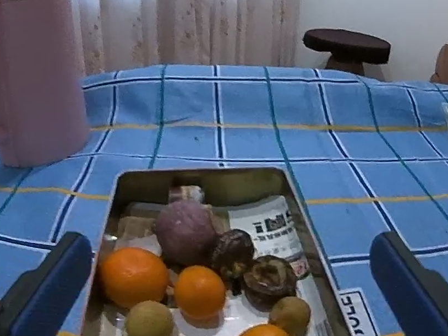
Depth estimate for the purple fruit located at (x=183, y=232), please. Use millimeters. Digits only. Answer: 228
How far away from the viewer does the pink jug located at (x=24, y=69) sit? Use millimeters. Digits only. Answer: 321
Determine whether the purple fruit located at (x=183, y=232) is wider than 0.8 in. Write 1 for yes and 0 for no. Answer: 1
